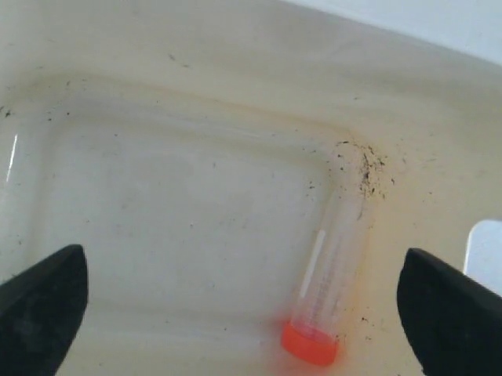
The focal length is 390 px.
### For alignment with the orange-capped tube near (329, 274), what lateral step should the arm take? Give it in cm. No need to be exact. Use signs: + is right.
5

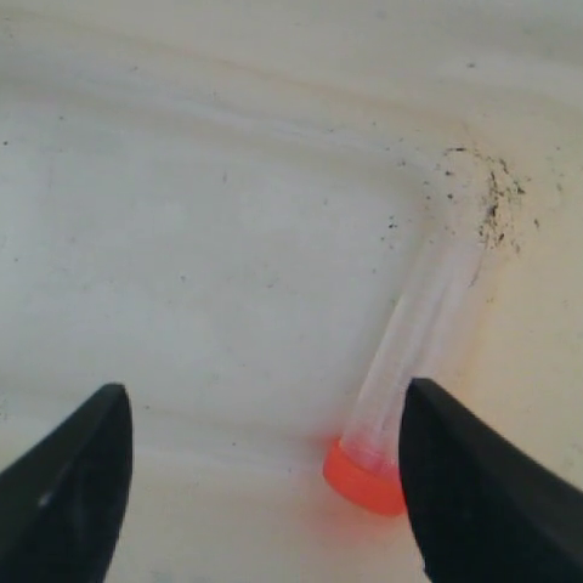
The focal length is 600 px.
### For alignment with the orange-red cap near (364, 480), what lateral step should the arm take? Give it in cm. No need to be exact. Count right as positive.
4

